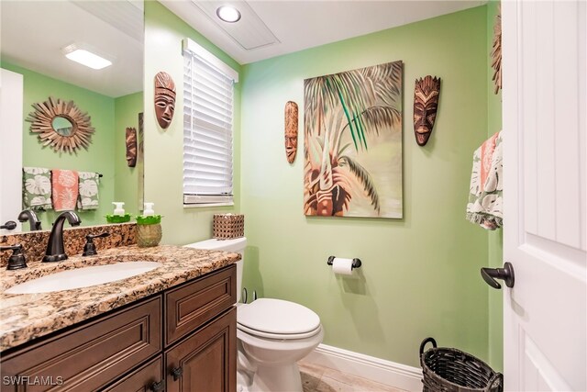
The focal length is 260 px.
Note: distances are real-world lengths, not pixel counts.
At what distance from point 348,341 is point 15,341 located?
5.71ft

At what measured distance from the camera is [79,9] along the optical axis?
1155 mm

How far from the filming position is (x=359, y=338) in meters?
1.76

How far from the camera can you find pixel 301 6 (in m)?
1.51

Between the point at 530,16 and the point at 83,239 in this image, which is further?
the point at 83,239

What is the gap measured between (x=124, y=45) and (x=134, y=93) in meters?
0.24

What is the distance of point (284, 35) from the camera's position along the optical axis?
5.76 feet

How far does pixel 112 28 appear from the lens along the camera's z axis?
1278 millimetres

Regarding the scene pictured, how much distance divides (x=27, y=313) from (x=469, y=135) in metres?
1.96

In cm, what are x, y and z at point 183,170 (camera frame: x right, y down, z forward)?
(-70, -16, 166)

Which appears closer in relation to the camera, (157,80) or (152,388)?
(152,388)

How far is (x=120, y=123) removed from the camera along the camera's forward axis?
1300mm

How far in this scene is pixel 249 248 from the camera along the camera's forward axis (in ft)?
6.97

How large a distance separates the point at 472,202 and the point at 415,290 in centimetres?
70

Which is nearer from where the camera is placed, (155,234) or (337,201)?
(155,234)

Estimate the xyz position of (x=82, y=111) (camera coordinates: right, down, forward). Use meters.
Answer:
(-0.94, -0.38, 1.15)

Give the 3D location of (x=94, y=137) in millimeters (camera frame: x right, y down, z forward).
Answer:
(-920, -271, 1194)

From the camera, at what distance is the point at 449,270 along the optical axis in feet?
5.10

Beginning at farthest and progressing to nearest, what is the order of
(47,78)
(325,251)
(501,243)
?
(325,251), (501,243), (47,78)

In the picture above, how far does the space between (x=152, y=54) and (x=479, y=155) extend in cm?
177

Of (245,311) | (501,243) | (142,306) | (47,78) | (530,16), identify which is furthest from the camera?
(245,311)

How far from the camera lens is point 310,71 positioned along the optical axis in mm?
1901

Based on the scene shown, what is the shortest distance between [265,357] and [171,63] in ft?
5.74
